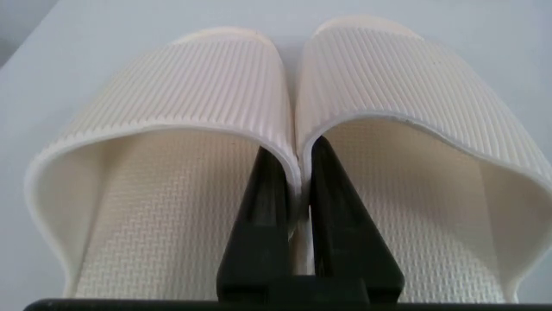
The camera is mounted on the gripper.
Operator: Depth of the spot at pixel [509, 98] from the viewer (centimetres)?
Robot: 22.8
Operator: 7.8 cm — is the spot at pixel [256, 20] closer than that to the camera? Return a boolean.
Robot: false
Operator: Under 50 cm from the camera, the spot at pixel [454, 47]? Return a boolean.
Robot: true
